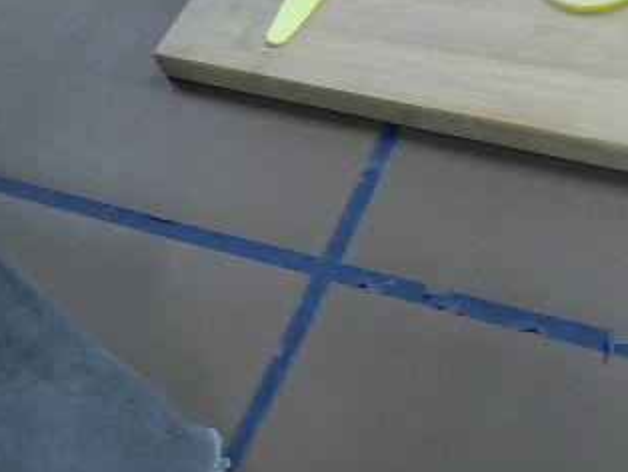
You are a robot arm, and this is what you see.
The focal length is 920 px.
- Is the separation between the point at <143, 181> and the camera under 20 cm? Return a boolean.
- False
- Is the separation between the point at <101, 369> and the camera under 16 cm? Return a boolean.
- False
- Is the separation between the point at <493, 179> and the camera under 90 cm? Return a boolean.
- True
